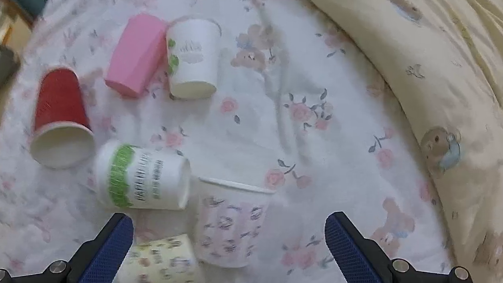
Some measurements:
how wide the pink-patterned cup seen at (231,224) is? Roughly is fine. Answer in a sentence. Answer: In reality, the pink-patterned cup seen at (231,224) is 6 cm wide.
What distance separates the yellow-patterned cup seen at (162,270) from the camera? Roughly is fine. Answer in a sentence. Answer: The distance from the camera to the yellow-patterned cup seen at (162,270) comes out to 19 cm.
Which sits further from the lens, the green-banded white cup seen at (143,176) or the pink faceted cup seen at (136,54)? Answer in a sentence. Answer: Between the pink faceted cup seen at (136,54) and the green-banded white cup seen at (143,176), the greater distance from the camera belongs to the pink faceted cup.
